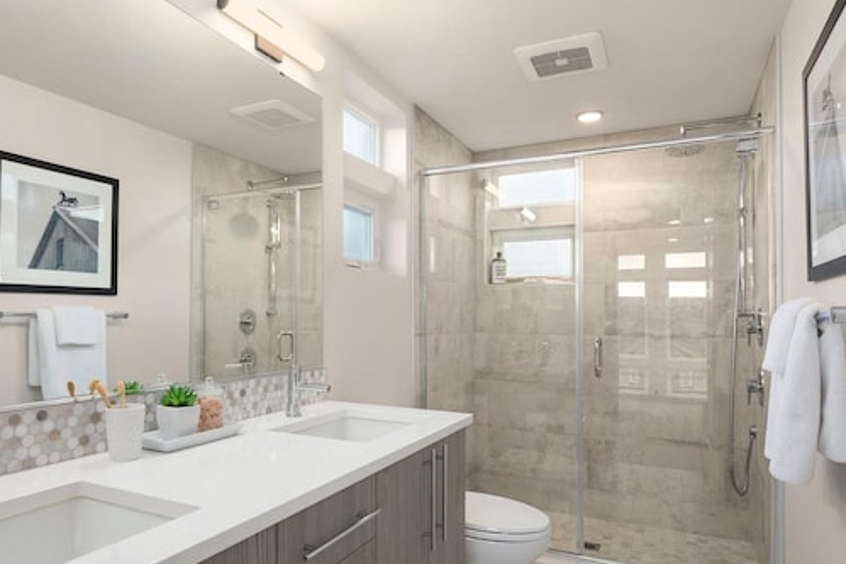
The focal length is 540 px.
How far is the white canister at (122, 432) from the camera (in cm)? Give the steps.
Opposite edges: (125, 404), (125, 462)
Actual size ≈ 13.4 cm
Size in the image = 462 − 404 = 58 px
Distance = focal length × actual size / size in the image = 540 × 13.4 / 58 = 124.8 cm
